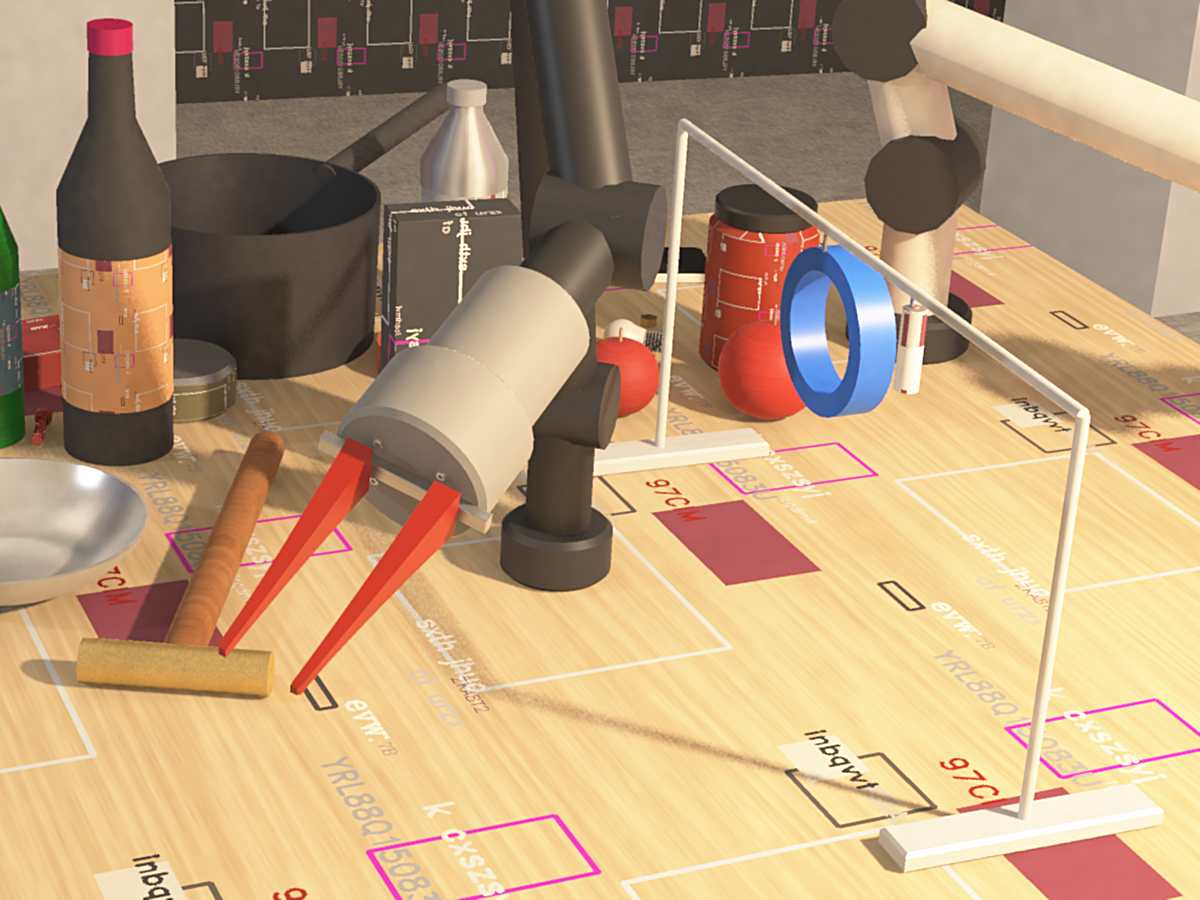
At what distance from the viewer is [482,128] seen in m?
1.94

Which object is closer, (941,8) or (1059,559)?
(1059,559)

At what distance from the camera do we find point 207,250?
1.84m

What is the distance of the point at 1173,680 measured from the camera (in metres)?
1.54

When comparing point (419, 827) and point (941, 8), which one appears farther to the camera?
point (941, 8)

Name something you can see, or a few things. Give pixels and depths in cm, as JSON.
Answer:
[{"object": "battery", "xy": [910, 349], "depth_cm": 142.3}, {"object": "pot", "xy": [283, 278], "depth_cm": 185.7}]

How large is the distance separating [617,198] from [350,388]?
2.118 ft

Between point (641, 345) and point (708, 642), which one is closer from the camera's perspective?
point (708, 642)

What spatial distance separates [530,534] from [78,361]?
0.35 metres

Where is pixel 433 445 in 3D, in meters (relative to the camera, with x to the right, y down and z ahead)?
(-0.076, -0.002, 1.152)

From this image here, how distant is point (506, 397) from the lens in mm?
1175

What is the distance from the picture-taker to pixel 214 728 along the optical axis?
1.42m

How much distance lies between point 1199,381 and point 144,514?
2.856 feet

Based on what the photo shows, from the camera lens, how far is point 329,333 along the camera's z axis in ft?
6.23

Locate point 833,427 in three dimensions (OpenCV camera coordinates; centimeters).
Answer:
(17.3, -1.7, 186.8)

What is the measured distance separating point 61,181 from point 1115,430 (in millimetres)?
795

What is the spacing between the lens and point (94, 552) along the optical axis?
159.7 cm

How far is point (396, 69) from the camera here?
509.4cm
